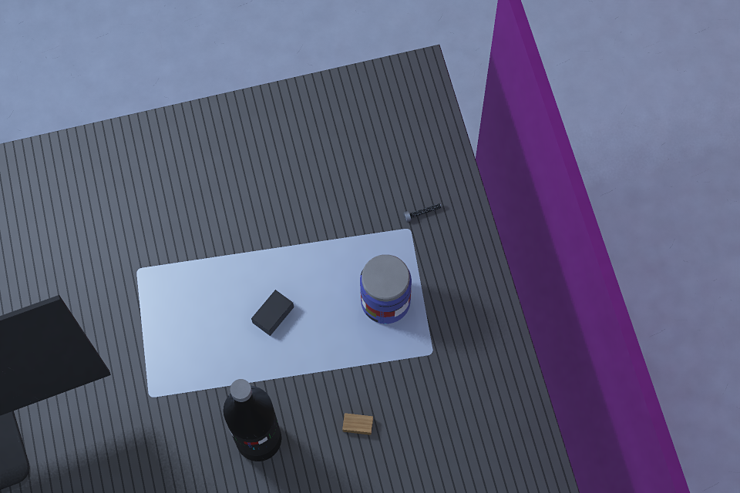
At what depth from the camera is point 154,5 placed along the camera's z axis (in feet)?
11.855

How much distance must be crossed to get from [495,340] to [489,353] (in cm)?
2.5

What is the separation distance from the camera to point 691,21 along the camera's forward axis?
357.6 centimetres

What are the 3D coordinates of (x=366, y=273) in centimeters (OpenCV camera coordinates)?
(-0.6, 4.5, 220.8)

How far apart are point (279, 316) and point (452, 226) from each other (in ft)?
1.140

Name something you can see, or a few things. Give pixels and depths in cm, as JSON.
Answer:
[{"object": "bolt", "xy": [420, 212], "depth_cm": 237.0}, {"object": "block", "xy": [358, 424], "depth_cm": 222.6}]

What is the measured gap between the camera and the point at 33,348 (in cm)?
194.2

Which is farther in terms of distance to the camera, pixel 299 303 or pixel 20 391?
pixel 299 303

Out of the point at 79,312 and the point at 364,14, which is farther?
the point at 364,14

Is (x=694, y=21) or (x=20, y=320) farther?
(x=694, y=21)

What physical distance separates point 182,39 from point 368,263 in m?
1.556

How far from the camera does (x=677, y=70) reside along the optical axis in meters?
3.521

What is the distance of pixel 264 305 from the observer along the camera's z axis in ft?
7.523

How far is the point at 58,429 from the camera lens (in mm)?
2244

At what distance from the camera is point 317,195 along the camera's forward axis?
2.398 metres

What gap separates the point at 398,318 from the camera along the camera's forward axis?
2.293 metres

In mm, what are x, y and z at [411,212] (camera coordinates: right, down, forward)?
(72, -59, 2369)

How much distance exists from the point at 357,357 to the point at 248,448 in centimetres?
26.1
